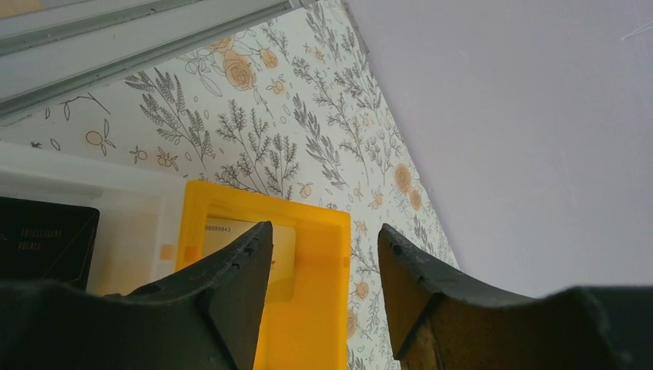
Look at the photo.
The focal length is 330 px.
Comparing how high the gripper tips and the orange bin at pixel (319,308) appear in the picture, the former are higher.
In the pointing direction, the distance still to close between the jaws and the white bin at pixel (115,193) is 1.0 cm.
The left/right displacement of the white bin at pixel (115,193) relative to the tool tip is 9.1 cm to the left.
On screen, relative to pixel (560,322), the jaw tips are higher.
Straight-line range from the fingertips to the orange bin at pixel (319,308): 10.2 cm.
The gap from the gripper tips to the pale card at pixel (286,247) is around 10.4 cm.
